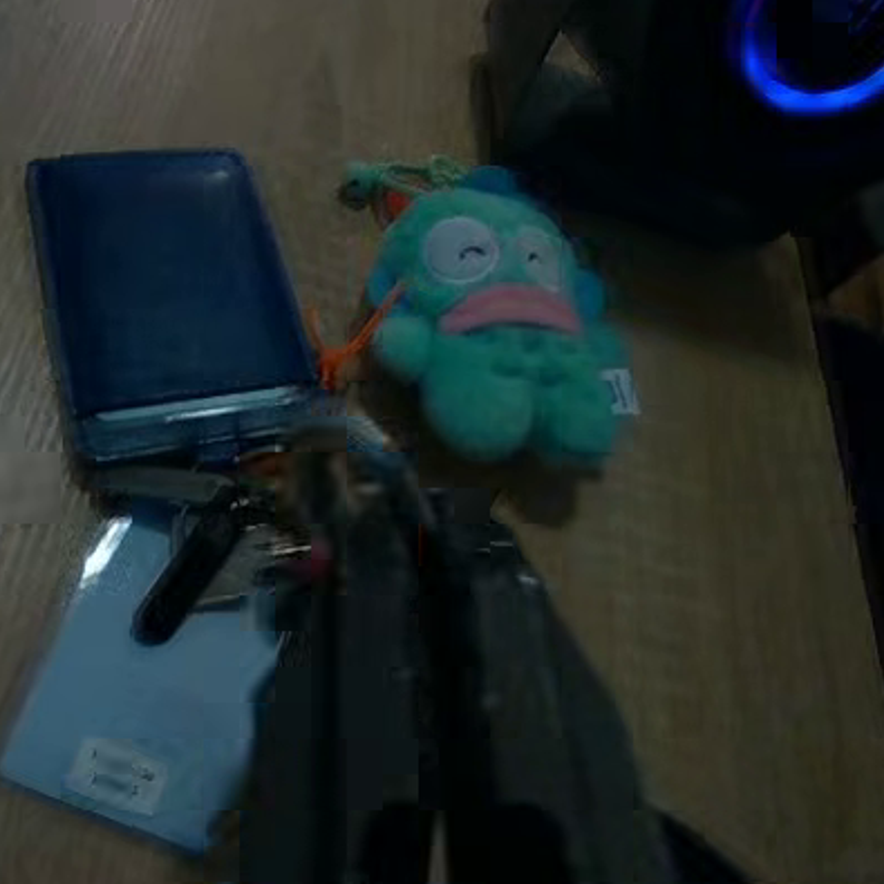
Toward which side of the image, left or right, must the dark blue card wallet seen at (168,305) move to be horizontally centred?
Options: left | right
right
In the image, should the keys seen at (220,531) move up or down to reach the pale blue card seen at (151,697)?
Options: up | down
down
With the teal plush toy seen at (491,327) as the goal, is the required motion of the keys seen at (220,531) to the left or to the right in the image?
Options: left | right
right
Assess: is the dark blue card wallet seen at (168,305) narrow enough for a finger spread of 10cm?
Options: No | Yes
Yes
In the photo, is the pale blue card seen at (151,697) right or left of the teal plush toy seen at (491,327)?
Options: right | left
left
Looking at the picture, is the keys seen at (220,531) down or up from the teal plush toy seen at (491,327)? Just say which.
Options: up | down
down
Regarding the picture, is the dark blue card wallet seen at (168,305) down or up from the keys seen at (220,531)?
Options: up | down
up
